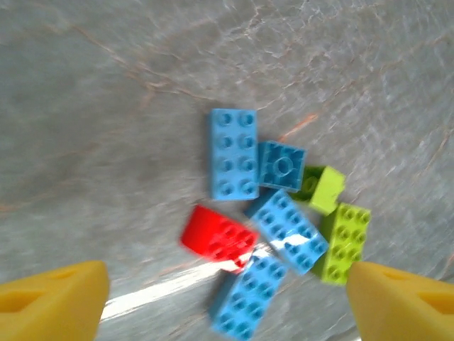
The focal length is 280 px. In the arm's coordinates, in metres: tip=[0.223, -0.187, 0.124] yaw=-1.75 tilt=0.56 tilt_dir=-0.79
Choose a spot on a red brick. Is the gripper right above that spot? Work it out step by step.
Red brick: at (218, 238)
Going straight down, the gripper lands at: (175, 220)
Gap right in the image ≈ 0.027 m
Gap up in the image ≈ -0.012 m
Image right, in the arm's axes = (cos(yaw), sin(yaw)) = (cos(-1.75), sin(-1.75)) = (-0.178, -0.984)
Image up, in the arm's axes = (-sin(yaw), cos(yaw)) = (0.984, -0.178)
Move = gap right * image right + gap up * image up = 0.027 * (-0.178, -0.984) + (-0.012) * (0.984, -0.178) = (-0.017, -0.024) m
New position = tip + move = (0.223, -0.187) + (-0.017, -0.024) = (0.206, -0.211) m
Distance to move = sqrt((-0.017)^2 + (-0.024)^2) = 0.029 m
Lined up (within 0.02 m)? 0.029 >= 0.02, so no
